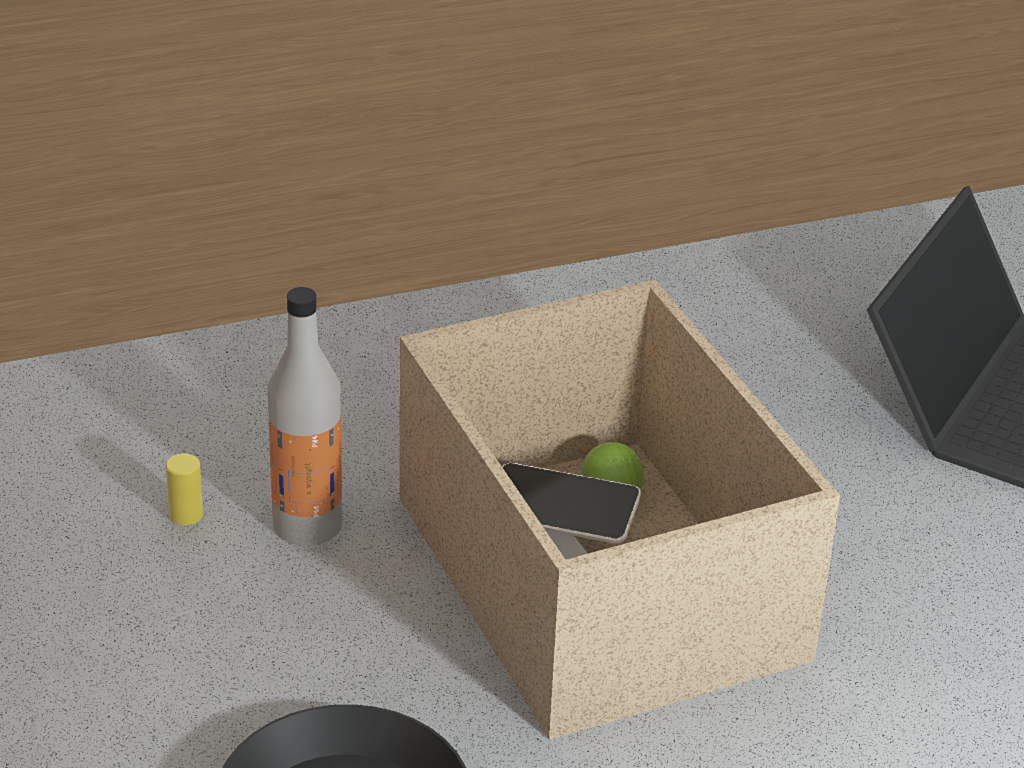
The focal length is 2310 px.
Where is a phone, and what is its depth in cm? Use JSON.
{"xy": [577, 502], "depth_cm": 246.9}
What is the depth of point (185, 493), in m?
2.477
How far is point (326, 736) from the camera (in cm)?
222.8
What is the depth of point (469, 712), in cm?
228.9
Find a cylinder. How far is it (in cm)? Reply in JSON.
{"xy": [184, 489], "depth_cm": 247.4}
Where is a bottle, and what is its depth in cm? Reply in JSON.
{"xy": [305, 432], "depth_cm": 239.2}
